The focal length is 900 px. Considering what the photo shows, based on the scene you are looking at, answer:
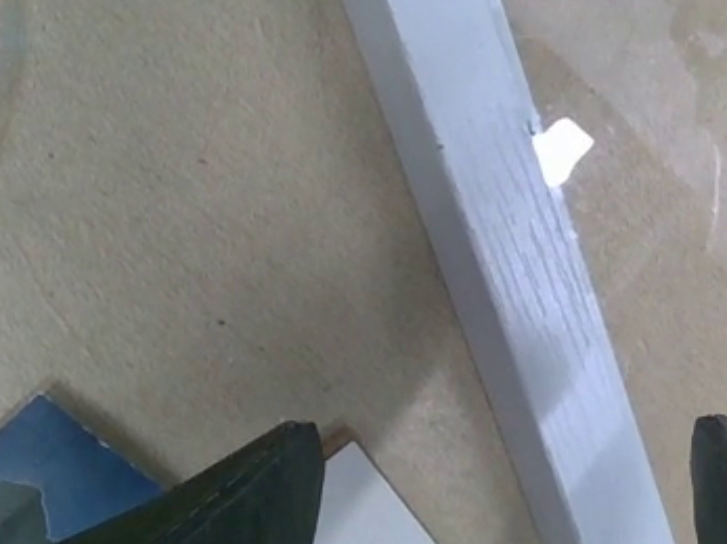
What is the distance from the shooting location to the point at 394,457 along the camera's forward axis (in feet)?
0.619

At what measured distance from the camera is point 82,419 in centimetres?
17.3

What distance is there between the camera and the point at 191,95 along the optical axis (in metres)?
0.170

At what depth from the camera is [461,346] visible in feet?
0.621

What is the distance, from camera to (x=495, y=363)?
6.99 inches

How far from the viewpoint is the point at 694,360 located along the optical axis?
20.5 centimetres

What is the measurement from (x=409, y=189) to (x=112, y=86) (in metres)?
0.056

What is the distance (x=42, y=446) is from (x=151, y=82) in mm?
65

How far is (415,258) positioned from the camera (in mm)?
184

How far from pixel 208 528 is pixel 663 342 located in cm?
13.2

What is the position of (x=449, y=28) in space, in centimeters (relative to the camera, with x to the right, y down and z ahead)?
(1.5, -4.1, 15.4)

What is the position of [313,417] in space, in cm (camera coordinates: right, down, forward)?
(-0.9, 2.9, 18.3)

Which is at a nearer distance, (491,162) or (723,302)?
(491,162)

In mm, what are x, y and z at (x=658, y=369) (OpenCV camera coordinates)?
(69, 23, 203)

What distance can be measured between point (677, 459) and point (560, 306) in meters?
0.068

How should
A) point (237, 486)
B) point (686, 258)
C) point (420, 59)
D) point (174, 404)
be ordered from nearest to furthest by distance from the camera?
point (237, 486) < point (420, 59) < point (174, 404) < point (686, 258)

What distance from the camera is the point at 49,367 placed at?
0.171 meters

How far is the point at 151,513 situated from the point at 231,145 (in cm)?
8.3

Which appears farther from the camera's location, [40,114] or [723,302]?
[723,302]

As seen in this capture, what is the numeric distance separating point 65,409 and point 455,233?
0.075m

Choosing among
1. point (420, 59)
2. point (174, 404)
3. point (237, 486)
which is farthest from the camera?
point (174, 404)

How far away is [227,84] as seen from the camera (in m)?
0.172

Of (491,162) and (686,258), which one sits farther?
(686,258)
